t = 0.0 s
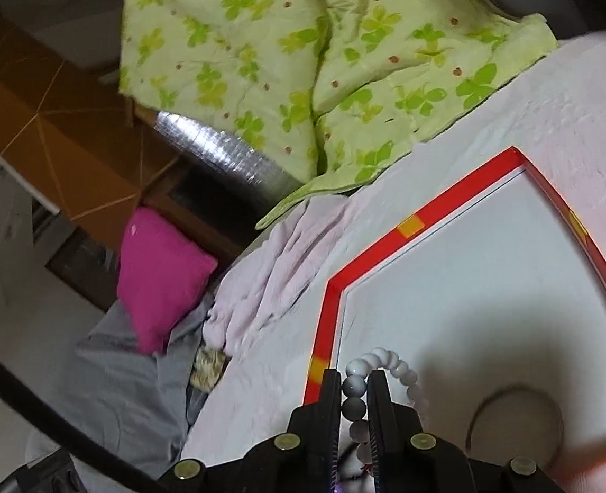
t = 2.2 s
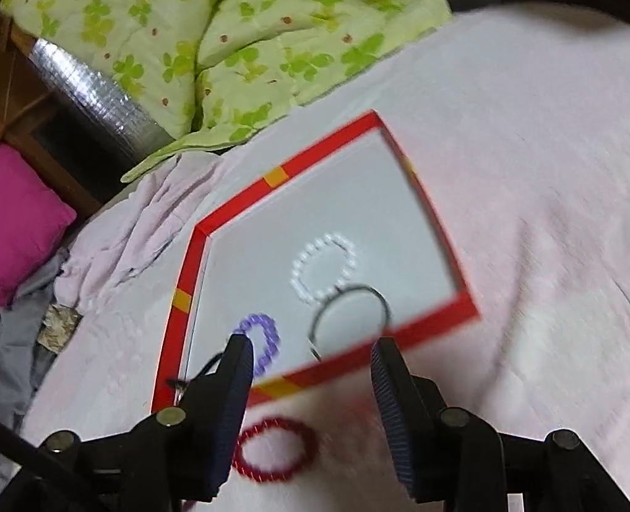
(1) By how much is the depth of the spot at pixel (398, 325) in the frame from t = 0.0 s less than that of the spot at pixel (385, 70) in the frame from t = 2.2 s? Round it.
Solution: 26 cm
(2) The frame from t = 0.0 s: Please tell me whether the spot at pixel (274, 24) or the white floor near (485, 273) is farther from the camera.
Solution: The spot at pixel (274, 24)
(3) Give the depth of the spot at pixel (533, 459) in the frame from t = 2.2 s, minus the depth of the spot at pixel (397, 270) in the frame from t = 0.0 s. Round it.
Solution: -26 cm
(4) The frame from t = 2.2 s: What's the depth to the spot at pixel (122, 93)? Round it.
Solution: 92 cm
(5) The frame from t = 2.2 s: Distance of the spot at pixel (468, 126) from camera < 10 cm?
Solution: No
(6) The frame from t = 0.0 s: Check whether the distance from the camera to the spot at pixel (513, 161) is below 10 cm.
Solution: No
